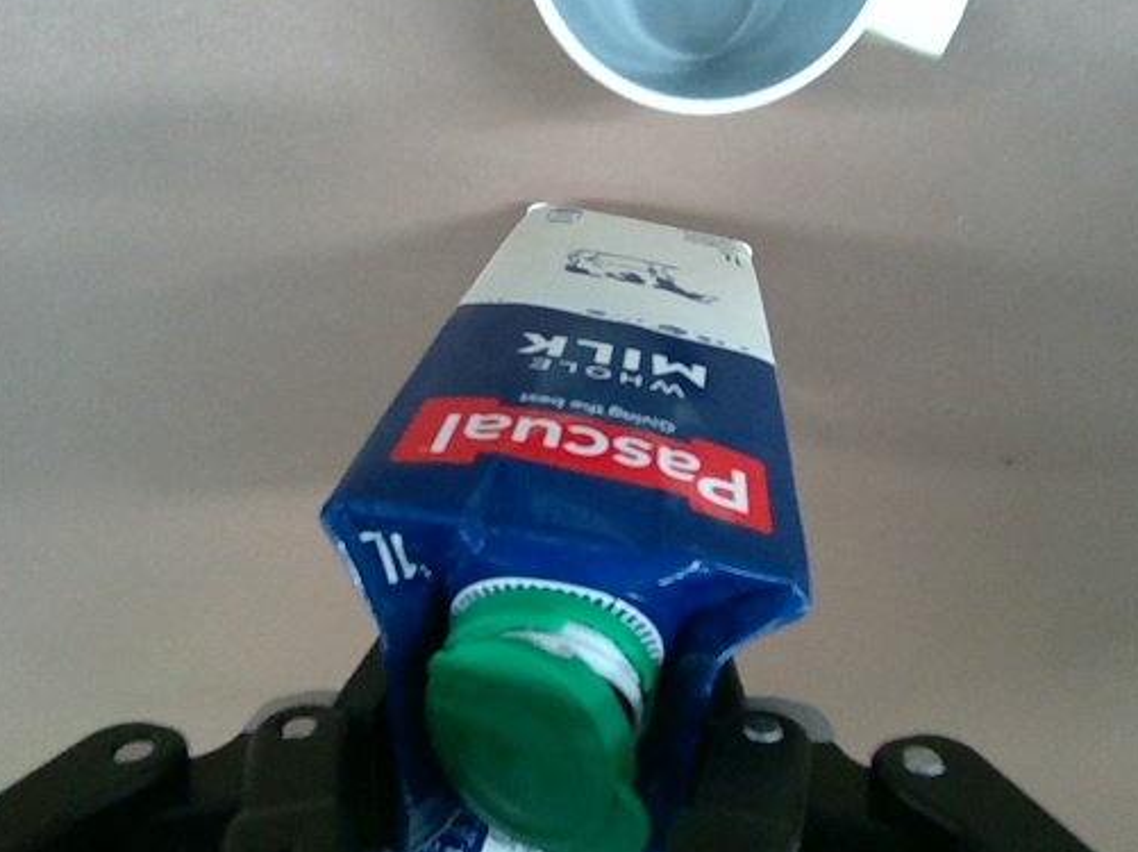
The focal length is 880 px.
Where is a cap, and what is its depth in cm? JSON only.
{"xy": [541, 678], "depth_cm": 11.2}
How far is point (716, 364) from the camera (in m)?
0.179
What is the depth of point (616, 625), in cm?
12.1
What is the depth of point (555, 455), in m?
0.137
